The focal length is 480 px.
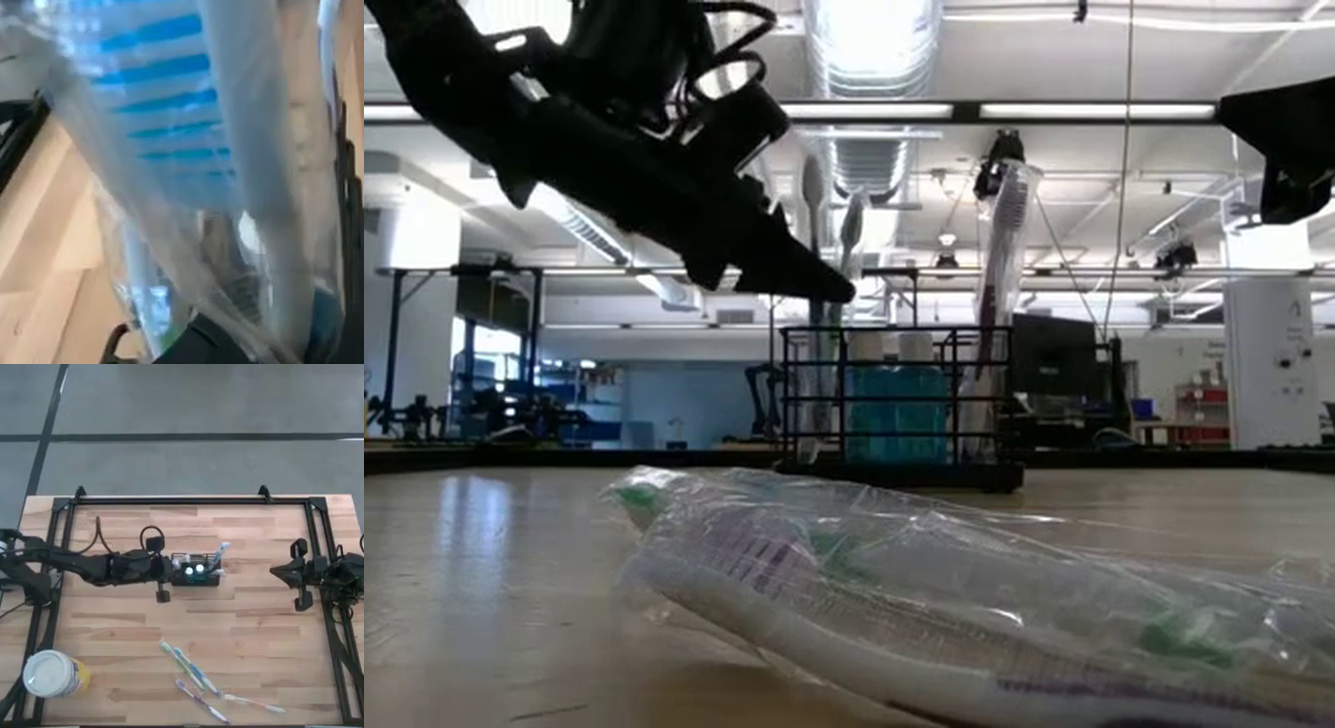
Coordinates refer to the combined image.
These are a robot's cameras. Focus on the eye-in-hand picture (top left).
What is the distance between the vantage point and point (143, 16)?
0.064 meters

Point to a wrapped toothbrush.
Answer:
[242,157]

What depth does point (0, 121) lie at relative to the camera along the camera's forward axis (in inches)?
20.80

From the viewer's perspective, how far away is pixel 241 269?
0.240 feet

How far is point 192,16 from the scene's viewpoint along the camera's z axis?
0.063m

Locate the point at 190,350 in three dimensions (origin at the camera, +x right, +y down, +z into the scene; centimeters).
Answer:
(0.1, 2.4, 6.7)

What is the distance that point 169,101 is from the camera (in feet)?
0.226

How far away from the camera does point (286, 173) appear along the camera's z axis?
6.9 cm

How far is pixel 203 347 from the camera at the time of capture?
0.068 metres

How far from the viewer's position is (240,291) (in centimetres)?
7.3
